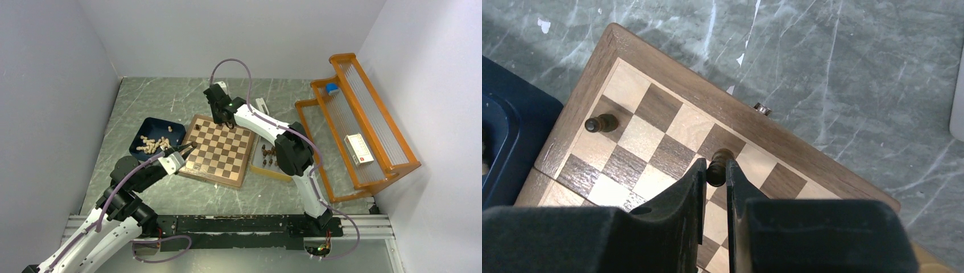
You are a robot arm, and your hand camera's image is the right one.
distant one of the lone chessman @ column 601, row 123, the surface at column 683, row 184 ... the lone chessman @ column 601, row 123
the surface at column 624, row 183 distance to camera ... 8.4in
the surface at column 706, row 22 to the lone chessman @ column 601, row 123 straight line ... 4.8in
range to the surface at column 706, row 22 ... 8.5in
